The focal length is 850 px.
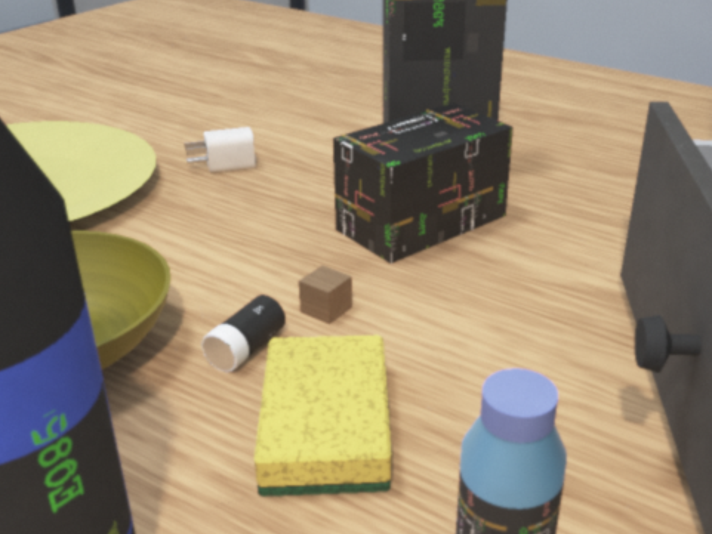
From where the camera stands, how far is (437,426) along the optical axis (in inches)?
18.34

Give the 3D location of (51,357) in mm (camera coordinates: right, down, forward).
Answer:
(-99, 29, 284)

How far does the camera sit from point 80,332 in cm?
29.7

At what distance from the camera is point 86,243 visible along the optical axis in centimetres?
57.5

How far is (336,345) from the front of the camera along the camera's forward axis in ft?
1.61

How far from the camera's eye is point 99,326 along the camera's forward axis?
0.55m

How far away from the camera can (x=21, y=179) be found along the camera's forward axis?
26.8 cm

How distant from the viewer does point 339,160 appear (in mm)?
625

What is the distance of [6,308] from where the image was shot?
0.27 metres

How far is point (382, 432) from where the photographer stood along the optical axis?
425 mm
